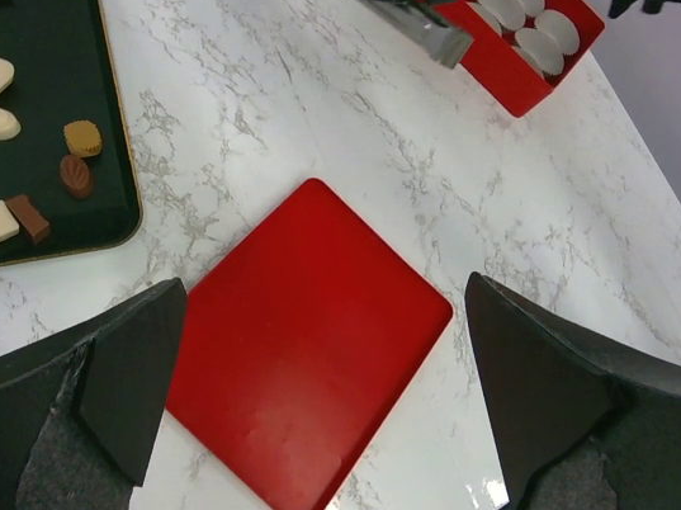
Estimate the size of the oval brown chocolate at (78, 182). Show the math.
Physical size: about 3.8 cm
Opposite edges: (69, 154), (83, 198)
Size in pixels = sqrt((83 - 69)^2 + (198 - 154)^2) = 46 px
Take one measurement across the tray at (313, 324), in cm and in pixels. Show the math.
Physical size: about 24.5 cm
Opposite edges: (212, 450), (396, 254)
Size in pixels = sqrt((396 - 212)^2 + (450 - 254)^2) = 269 px
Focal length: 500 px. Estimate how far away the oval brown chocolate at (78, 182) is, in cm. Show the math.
Depth = focal length * physical size / size in pixels = 500 * 3.8 / 46 = 41.3 cm
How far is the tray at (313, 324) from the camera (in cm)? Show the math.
Depth = focal length * physical size / size in pixels = 500 * 24.5 / 269 = 45.5 cm
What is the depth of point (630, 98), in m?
0.775
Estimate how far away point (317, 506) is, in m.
0.396
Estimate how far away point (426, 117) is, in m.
0.594
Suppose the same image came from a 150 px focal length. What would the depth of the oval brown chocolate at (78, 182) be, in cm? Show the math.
Depth = focal length * physical size / size in pixels = 150 * 3.8 / 46 = 12.4 cm
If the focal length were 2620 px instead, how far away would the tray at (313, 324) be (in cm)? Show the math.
Depth = focal length * physical size / size in pixels = 2620 * 24.5 / 269 = 238.6 cm
